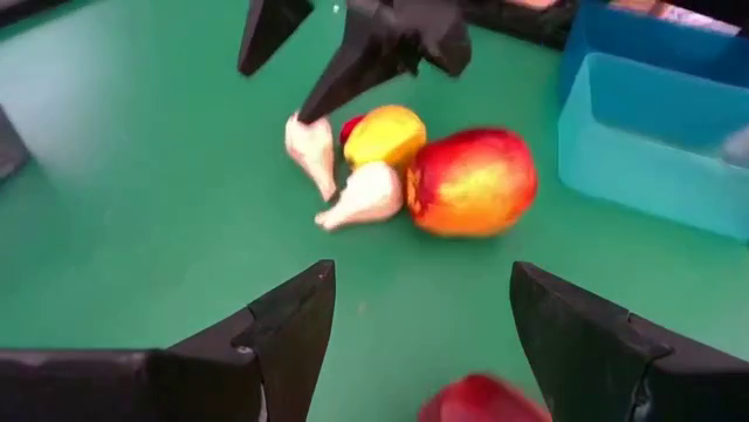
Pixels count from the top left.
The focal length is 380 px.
gap fingertips the red-and-yellow round fruit located at (472, 179):
13.8 cm
